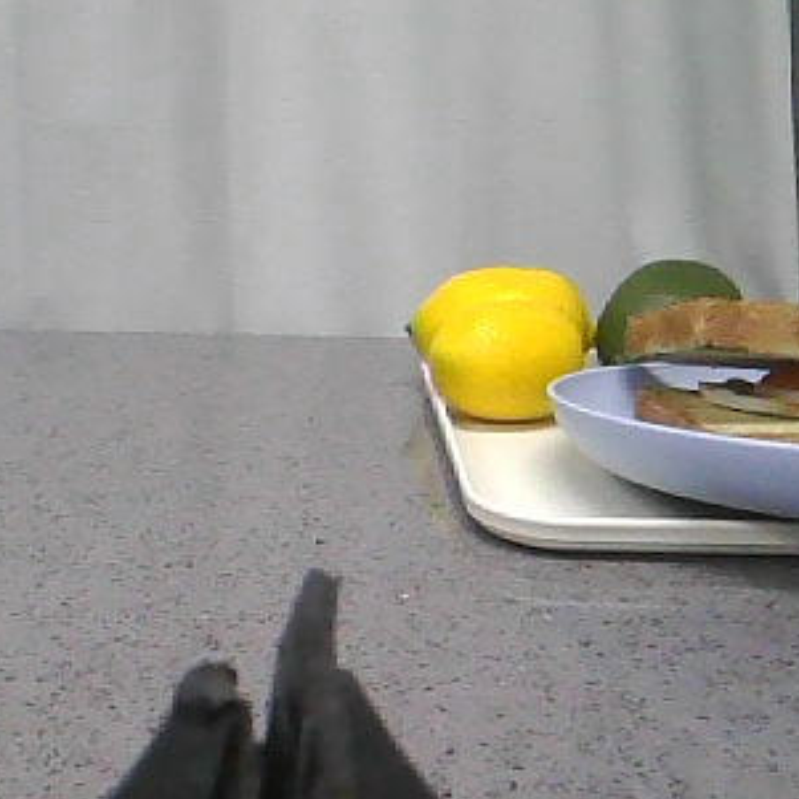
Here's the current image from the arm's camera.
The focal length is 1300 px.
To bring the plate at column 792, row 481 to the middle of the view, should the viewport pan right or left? right
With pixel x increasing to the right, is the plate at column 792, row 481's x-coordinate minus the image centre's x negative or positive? positive
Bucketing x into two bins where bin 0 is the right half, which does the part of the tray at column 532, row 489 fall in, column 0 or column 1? column 0
